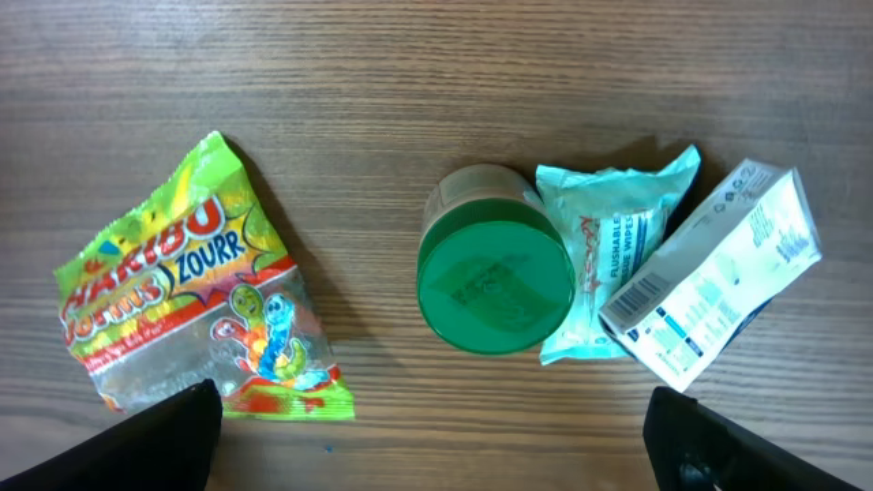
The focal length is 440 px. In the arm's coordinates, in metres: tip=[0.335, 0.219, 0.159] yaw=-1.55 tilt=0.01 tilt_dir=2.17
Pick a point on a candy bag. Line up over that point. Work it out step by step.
Candy bag: at (186, 307)
Going straight down, the gripper lands at: (435, 226)
Error right in the image ≈ -0.131 m
Error up in the image ≈ -0.055 m
Image right, in the arm's axes = (cos(yaw), sin(yaw)) = (cos(-1.55), sin(-1.55)) = (0.021, -1.000)
Image up, in the arm's axes = (-sin(yaw), cos(yaw)) = (1.000, 0.021)
Move = error right × image right + error up × image up = -0.131 × (0.021, -1.000) + (-0.055) × (1.000, 0.021) = (-0.058, 0.130) m
New position = tip + move = (0.335, 0.219) + (-0.058, 0.130) = (0.277, 0.349) m
Distance to move = √((-0.058)² + 0.130²) = 0.142 m
Already lined up (within 0.02 m)? 0.142 ≥ 0.02, so no
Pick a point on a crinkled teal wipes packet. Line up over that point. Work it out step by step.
Crinkled teal wipes packet: at (610, 206)
Going straight down, the gripper lands at: (435, 226)
Error right in the image ≈ 0.087 m
Error up in the image ≈ -0.004 m
Image right, in the arm's axes = (cos(yaw), sin(yaw)) = (cos(-1.55), sin(-1.55)) = (0.021, -1.000)
Image up, in the arm's axes = (-sin(yaw), cos(yaw)) = (1.000, 0.021)
Move = error right × image right + error up × image up = 0.087 × (0.021, -1.000) + (-0.004) × (1.000, 0.021) = (-0.002, -0.087) m
New position = tip + move = (0.335, 0.219) + (-0.002, -0.087) = (0.333, 0.132) m
Distance to move = √((-0.002)² + (-0.087)²) = 0.087 m
Already lined up (within 0.02 m)? 0.087 ≥ 0.02, so no
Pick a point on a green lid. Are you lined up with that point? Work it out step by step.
Green lid: at (495, 266)
Going straight down, the gripper lands at: (435, 226)
Error right in the image ≈ 0.025 m
Error up in the image ≈ -0.013 m
Image right, in the arm's axes = (cos(yaw), sin(yaw)) = (cos(-1.55), sin(-1.55)) = (0.021, -1.000)
Image up, in the arm's axes = (-sin(yaw), cos(yaw)) = (1.000, 0.021)
Move = error right × image right + error up × image up = 0.025 × (0.021, -1.000) + (-0.013) × (1.000, 0.021) = (-0.012, -0.025) m
New position = tip + move = (0.335, 0.219) + (-0.012, -0.025) = (0.323, 0.194) m
Distance to move = √((-0.012)² + (-0.025)²) = 0.028 m
Lined up (within 0.02 m)? 0.028 ≥ 0.02, so no
